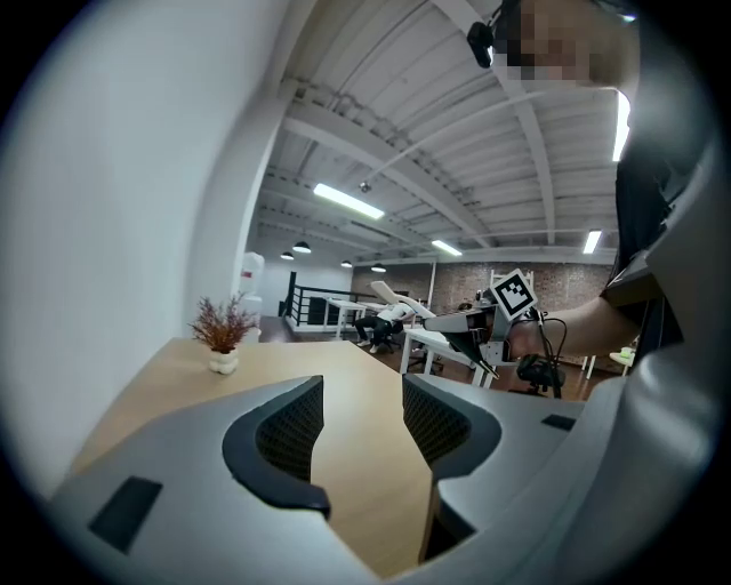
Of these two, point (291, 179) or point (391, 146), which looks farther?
point (291, 179)

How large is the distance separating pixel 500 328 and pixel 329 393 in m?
0.54

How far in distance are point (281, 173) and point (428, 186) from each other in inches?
97.37

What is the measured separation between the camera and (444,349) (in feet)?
4.38

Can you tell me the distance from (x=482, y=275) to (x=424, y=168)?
3.62 metres

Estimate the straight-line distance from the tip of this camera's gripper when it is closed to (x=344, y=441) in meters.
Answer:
0.39

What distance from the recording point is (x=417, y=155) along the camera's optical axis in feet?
6.26

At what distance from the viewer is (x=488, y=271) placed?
167.16 inches

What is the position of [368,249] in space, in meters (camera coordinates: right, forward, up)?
(0.141, 5.450, 1.323)

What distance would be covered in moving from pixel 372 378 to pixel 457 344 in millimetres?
504

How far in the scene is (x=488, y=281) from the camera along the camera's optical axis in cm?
423.3

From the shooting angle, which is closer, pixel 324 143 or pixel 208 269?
pixel 208 269

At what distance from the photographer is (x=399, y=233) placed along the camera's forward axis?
14.734ft

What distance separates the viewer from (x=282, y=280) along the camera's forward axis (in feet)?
18.18

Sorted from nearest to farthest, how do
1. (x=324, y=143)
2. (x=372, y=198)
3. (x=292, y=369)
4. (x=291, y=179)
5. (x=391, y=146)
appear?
(x=292, y=369), (x=324, y=143), (x=391, y=146), (x=291, y=179), (x=372, y=198)

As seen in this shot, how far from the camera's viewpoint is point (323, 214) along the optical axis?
4.36 m

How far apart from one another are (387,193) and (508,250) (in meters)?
3.64

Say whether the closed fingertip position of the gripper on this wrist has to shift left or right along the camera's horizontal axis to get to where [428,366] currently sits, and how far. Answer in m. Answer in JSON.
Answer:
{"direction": "right", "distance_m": 0.785}

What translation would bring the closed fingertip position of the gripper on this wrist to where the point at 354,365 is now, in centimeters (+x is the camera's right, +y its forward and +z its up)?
(-5.3, 67.5, -30.3)

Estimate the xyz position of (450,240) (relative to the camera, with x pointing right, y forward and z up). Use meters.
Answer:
(2.524, 4.618, 1.466)

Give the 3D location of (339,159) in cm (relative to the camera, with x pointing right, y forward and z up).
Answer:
(-35.8, 218.5, 195.0)

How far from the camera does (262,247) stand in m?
5.10

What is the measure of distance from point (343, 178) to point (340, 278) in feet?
11.81

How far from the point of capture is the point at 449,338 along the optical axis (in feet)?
0.91

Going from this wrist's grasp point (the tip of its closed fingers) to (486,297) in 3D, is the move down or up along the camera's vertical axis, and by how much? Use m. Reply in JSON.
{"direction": "up", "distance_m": 0.042}

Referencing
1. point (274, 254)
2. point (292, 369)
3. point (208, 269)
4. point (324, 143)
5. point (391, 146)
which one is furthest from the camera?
point (274, 254)

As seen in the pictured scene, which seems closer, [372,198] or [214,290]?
[214,290]
